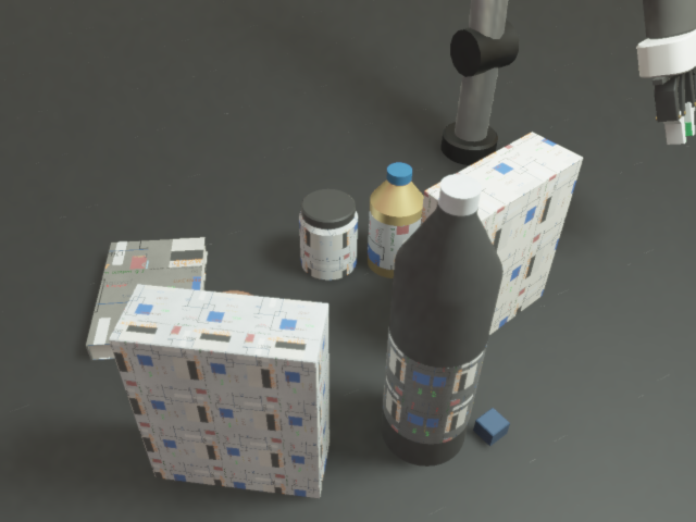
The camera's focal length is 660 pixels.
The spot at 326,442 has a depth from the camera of 25.7 inches.
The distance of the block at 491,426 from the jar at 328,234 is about 11.5 inches.
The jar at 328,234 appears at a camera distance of 31.6 inches.
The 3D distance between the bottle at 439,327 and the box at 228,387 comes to 6.9 inches.
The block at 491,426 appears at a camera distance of 26.6 inches.
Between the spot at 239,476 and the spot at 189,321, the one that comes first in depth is the spot at 189,321.
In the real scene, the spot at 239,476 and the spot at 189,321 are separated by 7.4 inches, point to point.
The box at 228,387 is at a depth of 21.1 inches.
